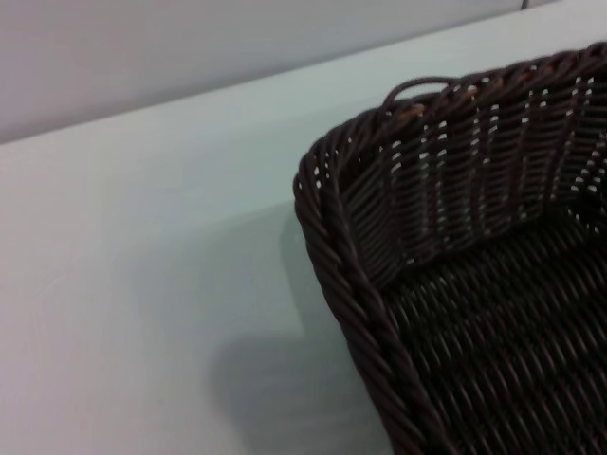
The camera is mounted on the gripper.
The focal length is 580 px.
From this vantage point, how far off is pixel (32, 391)? Measure in centimetres. Format: JSON
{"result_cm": 29.0}
Taking 20 cm as the threshold, is pixel (253, 333) beyond it from the camera? Format: JSON
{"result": true}
closer one? pixel (239, 186) / pixel (531, 410)
Format: JSON
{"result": "pixel (531, 410)"}
How far would I have to move to get from pixel (531, 410) to pixel (32, 391) in a straight line? Measure in centimetres. Format: JSON
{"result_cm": 24.0}
Camera-to-pixel (79, 102) range? Measure in centimetres. Format: JSON
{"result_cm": 37.5}
Let me check the distance from pixel (35, 224) to pixel (239, 186). Measure in centimetres. Format: JSON
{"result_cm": 12.3}
Say which is nearer to the lens: pixel (357, 57) or pixel (35, 224). Format: JSON
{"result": "pixel (35, 224)"}
